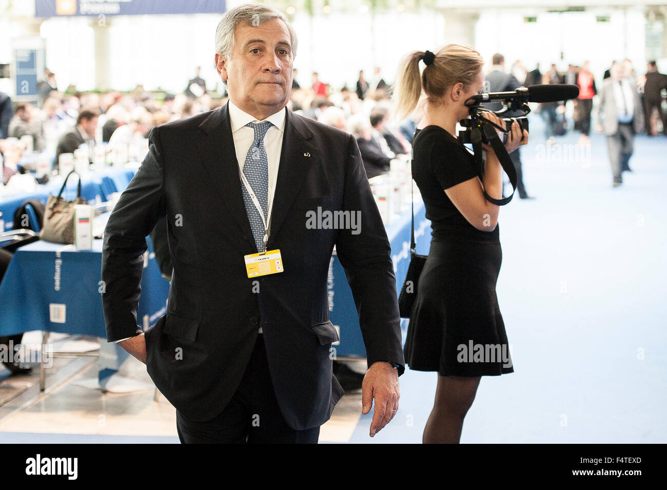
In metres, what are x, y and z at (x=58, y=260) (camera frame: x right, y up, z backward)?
(-1.42, -0.08, -3.89)

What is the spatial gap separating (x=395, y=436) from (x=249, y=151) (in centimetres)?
209

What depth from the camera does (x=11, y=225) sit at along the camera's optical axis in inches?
201

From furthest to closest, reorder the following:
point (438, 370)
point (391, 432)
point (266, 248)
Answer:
point (391, 432) → point (438, 370) → point (266, 248)

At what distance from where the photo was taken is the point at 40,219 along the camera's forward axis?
4996 mm

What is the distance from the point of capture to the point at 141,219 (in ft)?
5.52

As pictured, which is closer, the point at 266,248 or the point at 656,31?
the point at 266,248

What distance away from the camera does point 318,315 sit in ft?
5.58

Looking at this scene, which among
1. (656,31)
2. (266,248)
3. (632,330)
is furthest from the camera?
(656,31)

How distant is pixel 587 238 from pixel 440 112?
5.86m

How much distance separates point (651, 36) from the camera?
81.5ft

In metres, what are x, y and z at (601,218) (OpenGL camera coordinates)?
(3.07, 0.30, -8.66)

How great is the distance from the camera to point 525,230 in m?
8.29

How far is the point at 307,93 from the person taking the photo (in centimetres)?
1337

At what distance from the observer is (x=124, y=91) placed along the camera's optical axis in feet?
82.1

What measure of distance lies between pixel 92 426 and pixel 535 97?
252 cm

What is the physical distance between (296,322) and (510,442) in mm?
2012

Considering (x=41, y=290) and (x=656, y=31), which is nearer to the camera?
(x=41, y=290)

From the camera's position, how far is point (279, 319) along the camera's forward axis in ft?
5.33

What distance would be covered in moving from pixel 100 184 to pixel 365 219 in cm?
512

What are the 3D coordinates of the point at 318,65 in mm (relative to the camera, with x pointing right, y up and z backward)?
(-508, 6031, -25375)

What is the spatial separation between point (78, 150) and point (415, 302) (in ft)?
16.3
